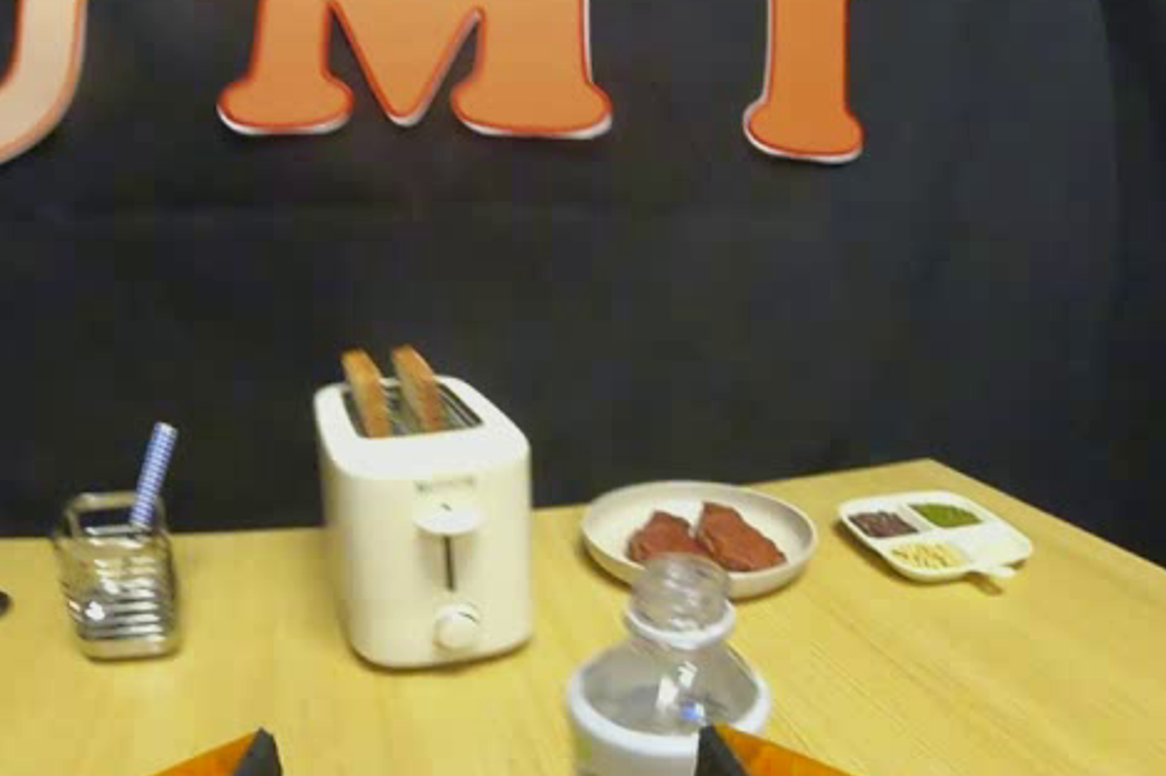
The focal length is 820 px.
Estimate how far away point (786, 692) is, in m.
0.47
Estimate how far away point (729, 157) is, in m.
0.78
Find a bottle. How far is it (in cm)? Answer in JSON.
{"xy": [665, 682], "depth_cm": 20.3}
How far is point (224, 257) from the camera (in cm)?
67.1
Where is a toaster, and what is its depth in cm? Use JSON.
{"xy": [423, 488], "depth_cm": 46.7}
